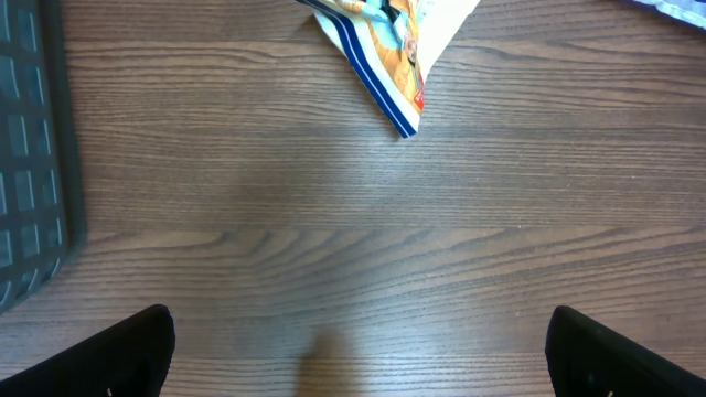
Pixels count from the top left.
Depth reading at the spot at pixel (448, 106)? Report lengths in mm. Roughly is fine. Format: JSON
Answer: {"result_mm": 309}
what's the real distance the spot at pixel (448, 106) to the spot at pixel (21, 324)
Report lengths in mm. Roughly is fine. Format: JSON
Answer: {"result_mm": 431}
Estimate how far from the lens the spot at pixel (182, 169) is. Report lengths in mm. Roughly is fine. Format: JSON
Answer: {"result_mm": 310}
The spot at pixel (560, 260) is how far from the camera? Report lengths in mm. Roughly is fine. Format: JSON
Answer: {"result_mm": 329}
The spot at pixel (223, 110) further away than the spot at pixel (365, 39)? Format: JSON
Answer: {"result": true}
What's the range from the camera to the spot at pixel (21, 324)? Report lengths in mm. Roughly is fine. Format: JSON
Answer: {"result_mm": 323}
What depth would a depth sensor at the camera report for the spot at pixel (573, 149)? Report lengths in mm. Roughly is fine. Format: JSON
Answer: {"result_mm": 317}
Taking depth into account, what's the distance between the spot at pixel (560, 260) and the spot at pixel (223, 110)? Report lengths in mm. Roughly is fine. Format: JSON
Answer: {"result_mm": 331}
